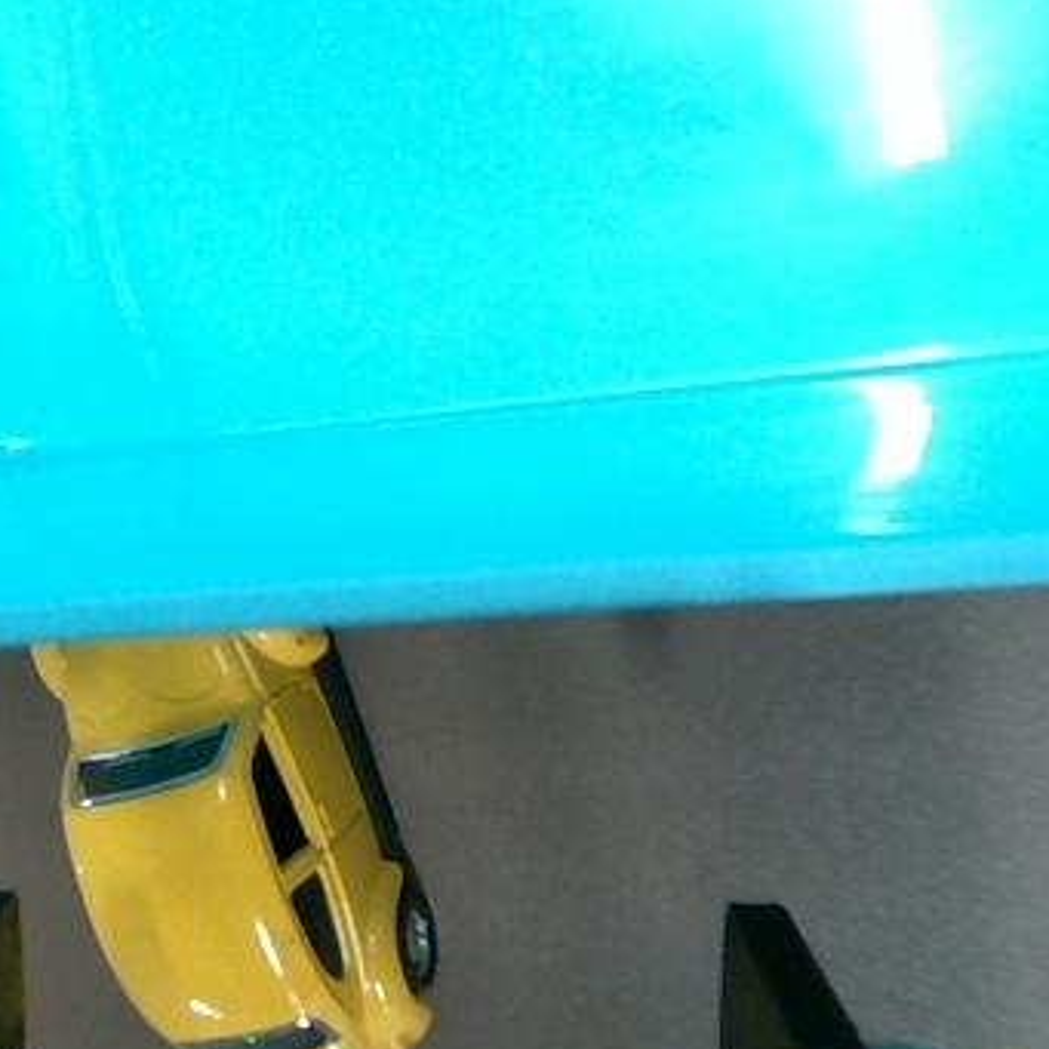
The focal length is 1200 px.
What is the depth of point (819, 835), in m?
0.197
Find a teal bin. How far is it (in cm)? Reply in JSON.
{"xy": [53, 198], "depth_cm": 20.9}
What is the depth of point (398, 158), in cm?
19.4
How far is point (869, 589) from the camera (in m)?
0.094
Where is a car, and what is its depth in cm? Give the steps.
Pixel: (259, 912)
Opposite edges: (84, 904), (384, 795)
Apparent span = sqrt((384 - 84)^2 + (904 - 795)^2) = 319 px
Actual span ≈ 5.3 cm
Distance = focal length * actual span / apparent span = 1200 * 5.3 / 319 = 19.9 cm
